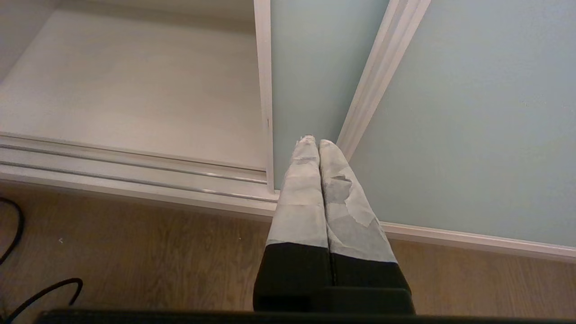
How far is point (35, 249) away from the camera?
649mm

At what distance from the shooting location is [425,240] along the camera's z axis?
2.252ft

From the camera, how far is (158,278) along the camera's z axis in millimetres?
639

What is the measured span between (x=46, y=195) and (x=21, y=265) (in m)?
0.16

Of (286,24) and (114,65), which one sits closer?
(286,24)

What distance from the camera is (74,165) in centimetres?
67.0

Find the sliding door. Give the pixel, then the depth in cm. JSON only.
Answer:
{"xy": [463, 112], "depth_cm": 30.4}

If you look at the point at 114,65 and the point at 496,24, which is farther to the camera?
the point at 114,65

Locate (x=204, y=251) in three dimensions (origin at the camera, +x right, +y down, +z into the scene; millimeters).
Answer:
(-199, 207, 666)

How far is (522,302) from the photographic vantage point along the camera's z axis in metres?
0.65

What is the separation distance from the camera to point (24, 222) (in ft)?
2.20

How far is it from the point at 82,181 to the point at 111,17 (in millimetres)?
519

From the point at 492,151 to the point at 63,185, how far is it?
866mm

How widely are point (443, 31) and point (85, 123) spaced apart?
79.3cm

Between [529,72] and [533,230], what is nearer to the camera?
[529,72]

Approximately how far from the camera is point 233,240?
0.68 m

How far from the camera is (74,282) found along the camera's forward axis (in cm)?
62.6

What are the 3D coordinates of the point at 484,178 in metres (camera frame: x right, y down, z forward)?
(0.293, 0.025, 0.431)
